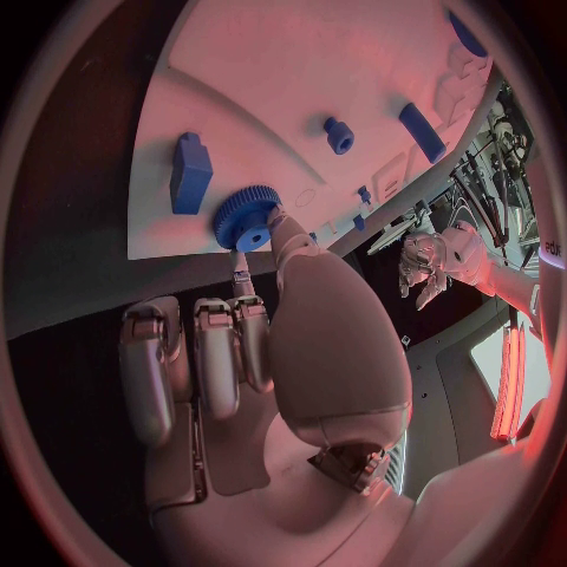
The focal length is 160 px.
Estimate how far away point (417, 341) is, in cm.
216.2
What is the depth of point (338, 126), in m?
0.063
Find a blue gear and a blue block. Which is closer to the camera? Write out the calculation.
Blue gear: pixel (241, 223), depth ≈ 11.2 cm
Blue block: pixel (191, 174), depth ≈ 5.0 cm
Depths: 5.0 < 11.2
Closer: blue block
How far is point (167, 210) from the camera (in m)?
0.084
